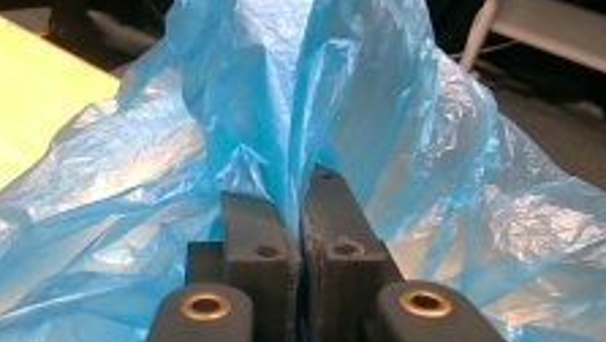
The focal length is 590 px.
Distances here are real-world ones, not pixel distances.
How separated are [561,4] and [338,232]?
6.584ft

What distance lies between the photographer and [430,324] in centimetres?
6.8

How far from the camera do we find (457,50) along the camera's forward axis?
2193 millimetres

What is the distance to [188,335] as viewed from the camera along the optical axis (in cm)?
6.4

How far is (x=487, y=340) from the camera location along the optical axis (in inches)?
2.59

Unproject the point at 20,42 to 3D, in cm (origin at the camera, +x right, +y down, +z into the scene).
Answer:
(-33.7, -15.4, 66.5)

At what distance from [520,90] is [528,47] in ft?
0.50

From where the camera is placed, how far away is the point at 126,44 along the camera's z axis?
70.58 inches

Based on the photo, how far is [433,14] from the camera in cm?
217.5

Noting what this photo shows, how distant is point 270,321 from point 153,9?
1.82 metres

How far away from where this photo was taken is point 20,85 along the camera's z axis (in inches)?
23.64

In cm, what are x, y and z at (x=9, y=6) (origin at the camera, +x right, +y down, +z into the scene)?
(-85.3, -48.0, 161.4)

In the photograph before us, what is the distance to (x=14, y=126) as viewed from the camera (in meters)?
0.55

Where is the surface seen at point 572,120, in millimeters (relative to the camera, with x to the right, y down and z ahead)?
(886, -169, 2099)

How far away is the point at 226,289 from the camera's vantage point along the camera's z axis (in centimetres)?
7.2

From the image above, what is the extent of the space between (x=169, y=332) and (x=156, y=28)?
185.6cm
